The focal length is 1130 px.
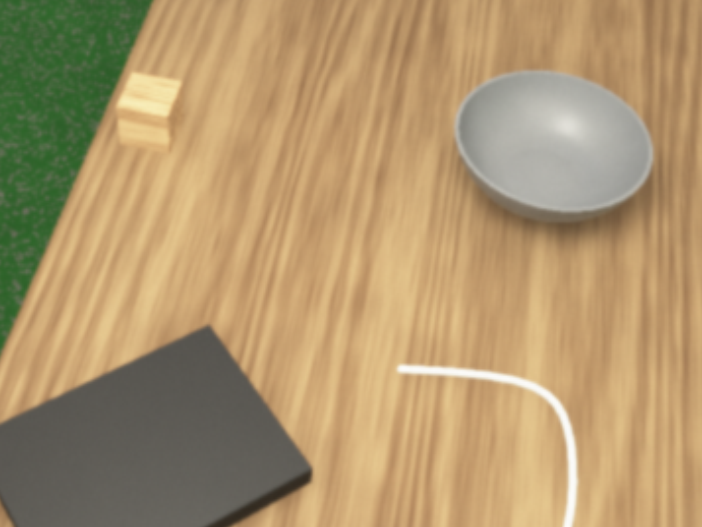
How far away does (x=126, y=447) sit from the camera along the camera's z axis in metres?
0.744

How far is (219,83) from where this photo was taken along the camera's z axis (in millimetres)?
1005

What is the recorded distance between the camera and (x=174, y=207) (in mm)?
908

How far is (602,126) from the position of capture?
0.972 metres

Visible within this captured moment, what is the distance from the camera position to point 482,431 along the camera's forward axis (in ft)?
2.624

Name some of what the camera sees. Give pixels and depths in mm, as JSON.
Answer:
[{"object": "box", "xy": [138, 467], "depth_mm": 735}, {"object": "block", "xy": [150, 113], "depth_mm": 914}]

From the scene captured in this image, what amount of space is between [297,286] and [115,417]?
18.5 cm

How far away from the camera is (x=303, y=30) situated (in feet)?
3.477

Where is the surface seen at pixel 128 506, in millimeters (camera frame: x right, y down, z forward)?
(-143, 156, 717)

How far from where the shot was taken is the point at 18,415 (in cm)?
75.2

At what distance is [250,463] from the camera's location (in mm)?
745

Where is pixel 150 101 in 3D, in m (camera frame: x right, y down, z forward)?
(-0.164, -0.132, 0.922)
